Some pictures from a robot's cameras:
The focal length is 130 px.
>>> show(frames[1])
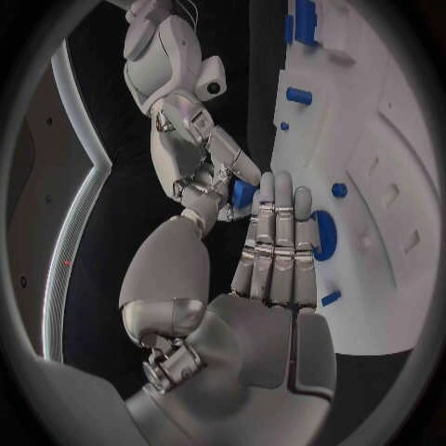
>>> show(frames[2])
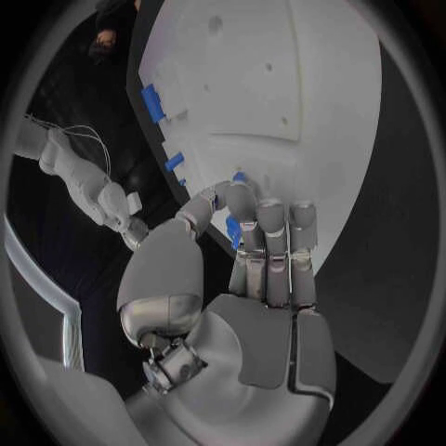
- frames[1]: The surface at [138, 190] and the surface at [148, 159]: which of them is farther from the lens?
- the surface at [148, 159]
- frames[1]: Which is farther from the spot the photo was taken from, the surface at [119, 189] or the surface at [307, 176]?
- the surface at [119, 189]
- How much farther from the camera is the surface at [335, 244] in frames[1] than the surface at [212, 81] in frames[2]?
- 3.9 centimeters
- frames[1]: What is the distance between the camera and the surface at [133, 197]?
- around 98.2 centimeters
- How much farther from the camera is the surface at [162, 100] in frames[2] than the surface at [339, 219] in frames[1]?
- 4.0 centimeters
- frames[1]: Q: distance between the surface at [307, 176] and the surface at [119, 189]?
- around 157.6 centimeters
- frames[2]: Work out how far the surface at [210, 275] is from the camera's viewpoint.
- around 78.3 centimeters
